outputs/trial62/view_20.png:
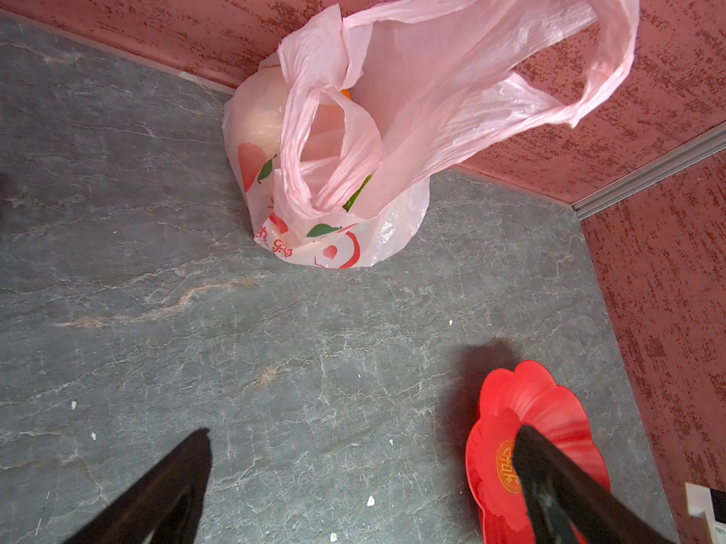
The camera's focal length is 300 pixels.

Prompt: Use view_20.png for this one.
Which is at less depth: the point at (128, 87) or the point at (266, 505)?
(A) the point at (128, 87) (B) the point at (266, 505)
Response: B

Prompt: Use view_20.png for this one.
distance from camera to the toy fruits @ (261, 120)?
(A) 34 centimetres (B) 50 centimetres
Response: A

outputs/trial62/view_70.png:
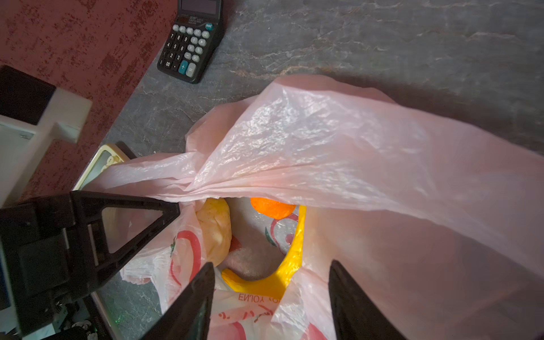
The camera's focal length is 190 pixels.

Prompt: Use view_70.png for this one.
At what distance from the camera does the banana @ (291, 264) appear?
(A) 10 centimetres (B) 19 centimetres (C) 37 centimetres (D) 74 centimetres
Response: B

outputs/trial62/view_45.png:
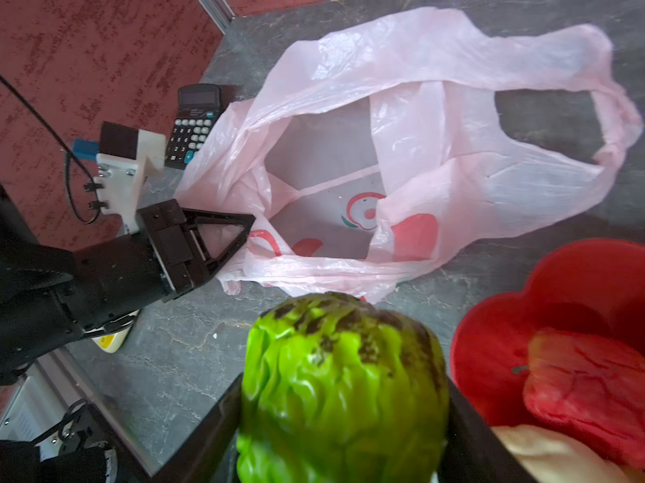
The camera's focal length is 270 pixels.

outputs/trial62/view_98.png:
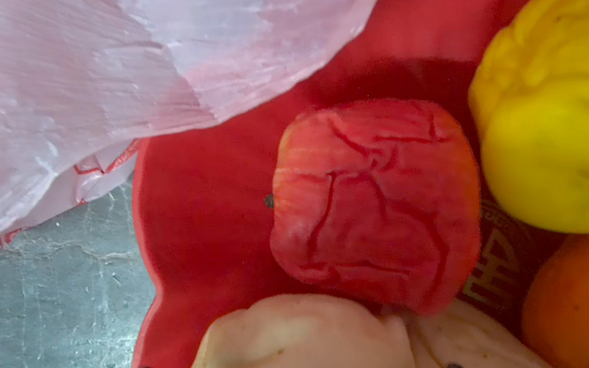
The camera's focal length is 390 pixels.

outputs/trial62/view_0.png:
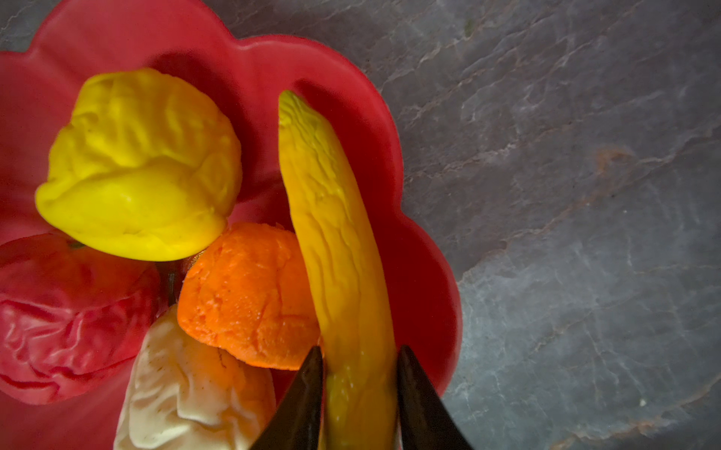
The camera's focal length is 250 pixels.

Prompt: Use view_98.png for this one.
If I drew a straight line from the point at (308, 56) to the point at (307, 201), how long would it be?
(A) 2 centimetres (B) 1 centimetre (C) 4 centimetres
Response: C

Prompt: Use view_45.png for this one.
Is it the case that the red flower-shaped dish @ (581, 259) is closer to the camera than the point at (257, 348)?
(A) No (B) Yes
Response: A

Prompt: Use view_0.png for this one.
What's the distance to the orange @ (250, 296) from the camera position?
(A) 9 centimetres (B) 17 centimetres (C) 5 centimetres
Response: A

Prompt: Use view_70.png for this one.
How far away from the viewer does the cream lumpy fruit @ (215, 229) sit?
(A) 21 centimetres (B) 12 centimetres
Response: A

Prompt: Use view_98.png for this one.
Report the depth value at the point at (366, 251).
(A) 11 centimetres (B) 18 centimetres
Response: A

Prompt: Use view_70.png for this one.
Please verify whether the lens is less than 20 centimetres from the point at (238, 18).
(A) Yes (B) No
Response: B

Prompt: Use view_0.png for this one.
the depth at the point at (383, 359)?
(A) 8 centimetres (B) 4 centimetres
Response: A

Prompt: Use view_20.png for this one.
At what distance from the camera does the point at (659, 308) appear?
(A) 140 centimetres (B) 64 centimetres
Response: B

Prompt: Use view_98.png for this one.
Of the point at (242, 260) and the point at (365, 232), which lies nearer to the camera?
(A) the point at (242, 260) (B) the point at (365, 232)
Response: B

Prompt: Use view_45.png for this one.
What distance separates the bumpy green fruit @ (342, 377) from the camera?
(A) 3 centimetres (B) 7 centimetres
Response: B

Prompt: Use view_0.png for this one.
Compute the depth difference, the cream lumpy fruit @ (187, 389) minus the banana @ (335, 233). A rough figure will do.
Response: 2 centimetres

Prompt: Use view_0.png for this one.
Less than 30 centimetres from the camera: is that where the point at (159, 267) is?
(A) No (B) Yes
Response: B

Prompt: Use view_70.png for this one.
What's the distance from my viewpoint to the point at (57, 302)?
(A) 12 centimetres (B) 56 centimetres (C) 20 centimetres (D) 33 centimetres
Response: A

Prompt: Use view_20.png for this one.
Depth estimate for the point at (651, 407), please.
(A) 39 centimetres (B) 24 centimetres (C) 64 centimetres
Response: C

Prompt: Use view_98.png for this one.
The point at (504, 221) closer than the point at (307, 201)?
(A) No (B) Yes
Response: A

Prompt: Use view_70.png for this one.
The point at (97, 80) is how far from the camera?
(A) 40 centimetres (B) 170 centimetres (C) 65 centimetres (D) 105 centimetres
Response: A

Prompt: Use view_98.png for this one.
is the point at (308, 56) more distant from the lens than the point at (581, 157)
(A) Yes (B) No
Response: A

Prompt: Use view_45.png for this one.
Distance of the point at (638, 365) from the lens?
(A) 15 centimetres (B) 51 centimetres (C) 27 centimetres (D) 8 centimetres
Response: A

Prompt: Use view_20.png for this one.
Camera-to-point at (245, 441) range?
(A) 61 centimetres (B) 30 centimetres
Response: B

